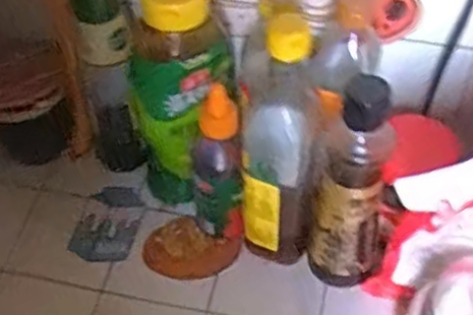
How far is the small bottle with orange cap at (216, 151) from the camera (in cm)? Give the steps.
Edges: (216, 83), (216, 237)
True size ≈ 13.6 cm
Size in the image = 237 - 83 = 154 px
Focal length ≈ 720 px
Depth = focal length · true size / size in the image = 720 · 13.6 / 154 = 63.6 cm
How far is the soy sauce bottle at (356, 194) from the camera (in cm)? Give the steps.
Edges: (365, 74), (339, 288)
True size ≈ 17.5 cm
Size in the image = √((365 - 339)² + (288 - 74)²) = 216 px
Depth = focal length · true size / size in the image = 720 · 17.5 / 216 = 58.3 cm
